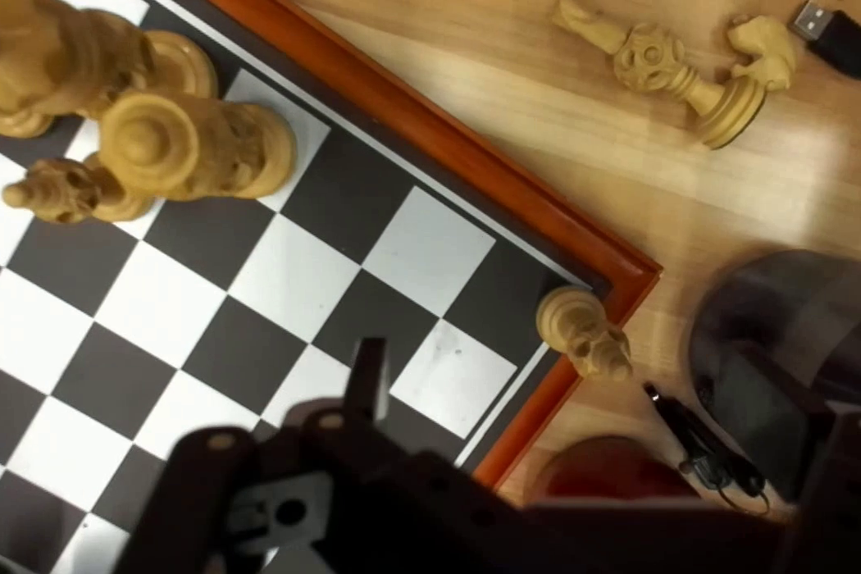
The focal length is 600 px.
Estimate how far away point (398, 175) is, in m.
0.239
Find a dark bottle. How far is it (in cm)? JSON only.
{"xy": [748, 296], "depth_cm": 25.6}
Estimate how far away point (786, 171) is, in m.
0.267
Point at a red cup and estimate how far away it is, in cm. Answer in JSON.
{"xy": [611, 467], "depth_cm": 26.5}
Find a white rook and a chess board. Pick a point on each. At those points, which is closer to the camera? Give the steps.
White rook: pixel (176, 148), depth ≈ 13.7 cm
Chess board: pixel (161, 283), depth ≈ 24.6 cm
Comparison: 13.7 < 24.6
Answer: white rook
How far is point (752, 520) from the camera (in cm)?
9.3
